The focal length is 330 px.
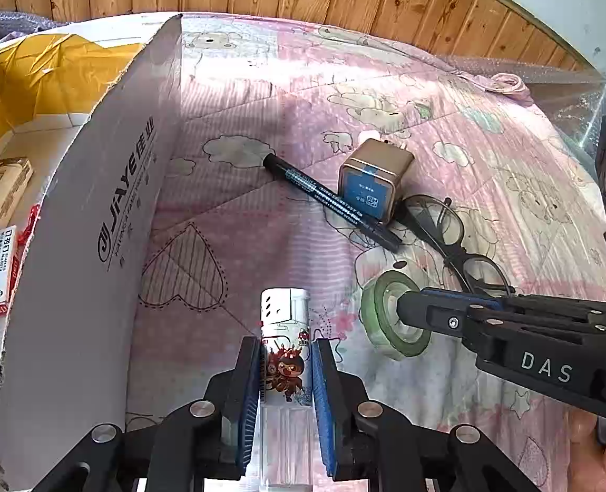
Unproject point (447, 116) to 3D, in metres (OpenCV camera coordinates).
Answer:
(0.222, -0.199, 0.433)

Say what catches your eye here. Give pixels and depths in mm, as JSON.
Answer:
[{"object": "white lighter", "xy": [285, 323], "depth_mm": 119}, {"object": "cardboard box", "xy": [101, 223], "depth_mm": 124}]

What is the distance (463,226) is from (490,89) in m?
0.500

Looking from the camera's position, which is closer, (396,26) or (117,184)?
(117,184)

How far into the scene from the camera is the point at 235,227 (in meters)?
0.238

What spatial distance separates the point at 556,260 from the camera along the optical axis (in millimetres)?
313

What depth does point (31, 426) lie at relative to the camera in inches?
2.18

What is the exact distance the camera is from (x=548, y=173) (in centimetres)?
44.2

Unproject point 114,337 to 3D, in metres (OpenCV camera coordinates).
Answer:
(-0.097, 0.047, 0.142)

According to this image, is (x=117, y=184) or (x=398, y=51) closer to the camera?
(x=117, y=184)

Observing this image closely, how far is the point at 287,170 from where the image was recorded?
269 mm

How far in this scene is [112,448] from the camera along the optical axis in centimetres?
5.6

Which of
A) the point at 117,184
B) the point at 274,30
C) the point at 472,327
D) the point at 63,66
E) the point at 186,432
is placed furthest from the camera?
the point at 274,30

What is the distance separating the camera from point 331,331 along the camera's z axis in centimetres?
20.7

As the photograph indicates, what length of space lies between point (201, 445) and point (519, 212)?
16.36 inches

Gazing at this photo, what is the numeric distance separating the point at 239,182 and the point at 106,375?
18.5 centimetres

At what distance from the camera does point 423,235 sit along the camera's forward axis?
0.873 ft
